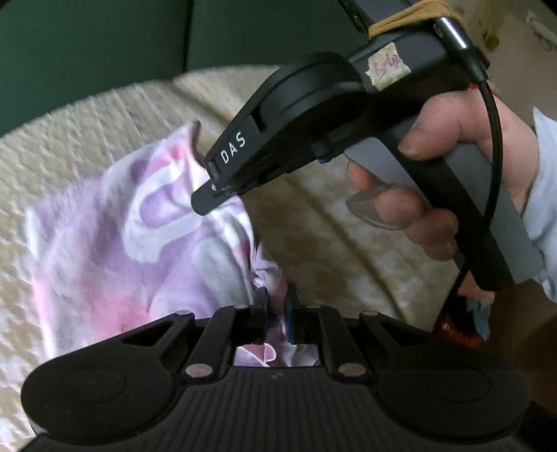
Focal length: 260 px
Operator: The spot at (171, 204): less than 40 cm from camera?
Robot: yes
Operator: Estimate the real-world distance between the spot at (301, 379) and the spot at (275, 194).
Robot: ~23.4 cm
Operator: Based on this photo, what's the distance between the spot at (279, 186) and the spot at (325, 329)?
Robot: ~22.5 cm
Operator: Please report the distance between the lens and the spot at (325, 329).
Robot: ~8.1 cm
